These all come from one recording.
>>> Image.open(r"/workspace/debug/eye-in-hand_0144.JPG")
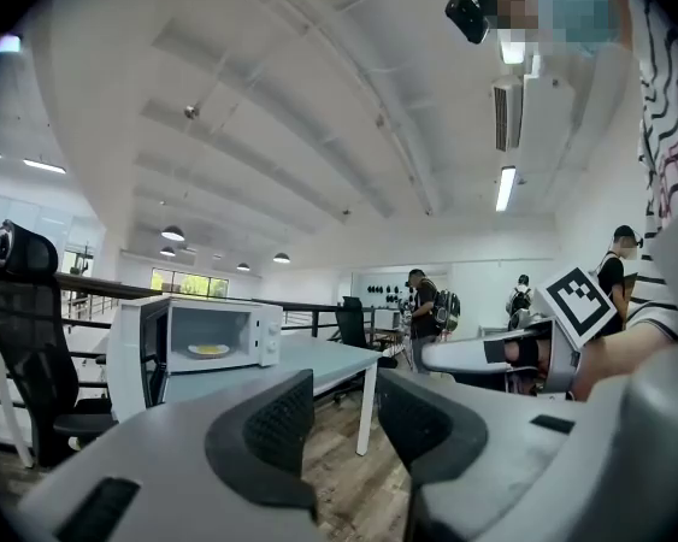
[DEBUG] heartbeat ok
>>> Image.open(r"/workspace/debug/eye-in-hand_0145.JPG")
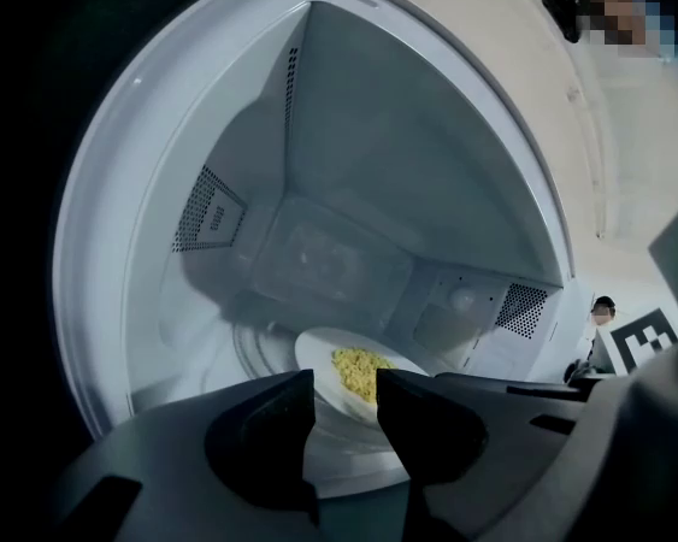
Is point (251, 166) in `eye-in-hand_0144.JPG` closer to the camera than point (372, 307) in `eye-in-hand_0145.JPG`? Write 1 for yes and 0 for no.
0

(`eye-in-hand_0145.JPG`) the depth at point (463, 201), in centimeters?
12 cm

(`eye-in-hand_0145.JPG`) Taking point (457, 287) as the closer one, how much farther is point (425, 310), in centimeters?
4 cm

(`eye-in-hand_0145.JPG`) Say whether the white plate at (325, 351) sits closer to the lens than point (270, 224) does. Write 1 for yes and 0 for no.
1

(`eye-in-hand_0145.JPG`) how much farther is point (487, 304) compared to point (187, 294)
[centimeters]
8 cm

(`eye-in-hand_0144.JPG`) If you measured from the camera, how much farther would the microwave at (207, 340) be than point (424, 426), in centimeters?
67 cm

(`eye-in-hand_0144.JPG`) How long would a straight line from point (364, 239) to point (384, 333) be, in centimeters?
373 cm

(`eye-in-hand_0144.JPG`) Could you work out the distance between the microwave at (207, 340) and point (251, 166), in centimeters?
372 cm

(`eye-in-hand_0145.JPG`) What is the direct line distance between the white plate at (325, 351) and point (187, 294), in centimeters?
12 cm

